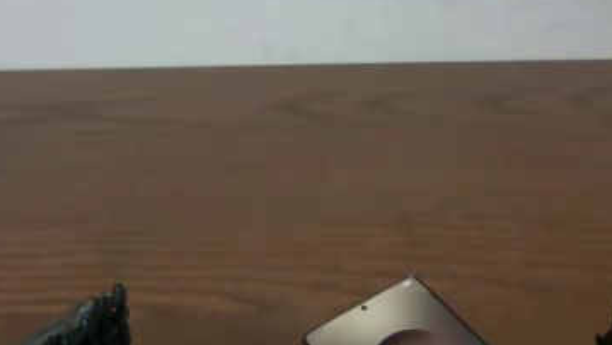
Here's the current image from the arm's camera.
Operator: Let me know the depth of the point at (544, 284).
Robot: The point at (544, 284) is at a depth of 32.8 centimetres.
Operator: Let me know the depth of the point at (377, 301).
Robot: The point at (377, 301) is at a depth of 31.6 centimetres.
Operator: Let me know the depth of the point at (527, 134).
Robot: The point at (527, 134) is at a depth of 47.4 centimetres.
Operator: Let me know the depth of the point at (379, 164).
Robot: The point at (379, 164) is at a depth of 44.7 centimetres.
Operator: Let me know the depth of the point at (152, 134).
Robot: The point at (152, 134) is at a depth of 50.3 centimetres.
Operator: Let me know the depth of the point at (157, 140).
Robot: The point at (157, 140) is at a depth of 49.4 centimetres.
